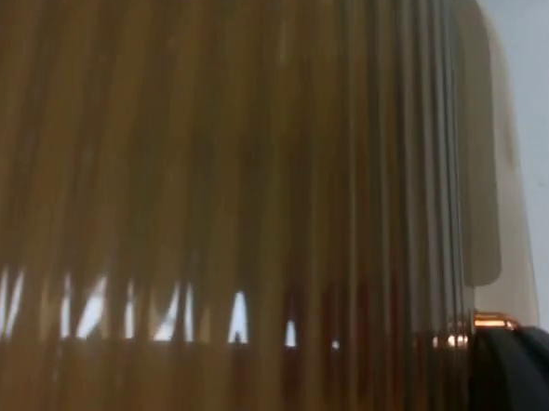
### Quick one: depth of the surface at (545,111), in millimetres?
314

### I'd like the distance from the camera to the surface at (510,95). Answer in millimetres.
320

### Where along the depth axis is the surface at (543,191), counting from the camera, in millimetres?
300

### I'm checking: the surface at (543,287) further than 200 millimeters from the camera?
yes

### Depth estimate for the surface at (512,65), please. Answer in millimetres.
327

